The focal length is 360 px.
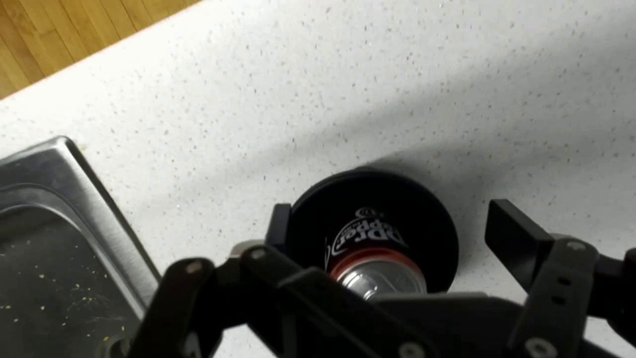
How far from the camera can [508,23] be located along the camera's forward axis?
0.819 ft

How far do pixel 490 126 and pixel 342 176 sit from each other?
0.415ft

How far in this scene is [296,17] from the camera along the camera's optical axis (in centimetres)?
25.3

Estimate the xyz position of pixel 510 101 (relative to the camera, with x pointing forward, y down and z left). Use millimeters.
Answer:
(265, -57, -138)

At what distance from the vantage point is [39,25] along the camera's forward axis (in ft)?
3.59

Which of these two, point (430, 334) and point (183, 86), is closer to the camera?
point (430, 334)

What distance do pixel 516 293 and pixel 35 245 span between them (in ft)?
1.40

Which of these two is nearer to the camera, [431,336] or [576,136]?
[431,336]

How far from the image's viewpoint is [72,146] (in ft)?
0.96

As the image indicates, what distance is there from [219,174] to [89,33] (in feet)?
3.57

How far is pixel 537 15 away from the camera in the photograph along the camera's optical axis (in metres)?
0.25

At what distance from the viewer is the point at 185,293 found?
97 mm

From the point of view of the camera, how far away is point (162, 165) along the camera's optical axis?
295 millimetres

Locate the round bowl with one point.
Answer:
[439,233]

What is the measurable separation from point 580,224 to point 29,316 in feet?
1.67

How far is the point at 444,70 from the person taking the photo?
0.26m

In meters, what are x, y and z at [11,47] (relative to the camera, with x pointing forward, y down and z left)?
(1.131, -0.407, 0.958)
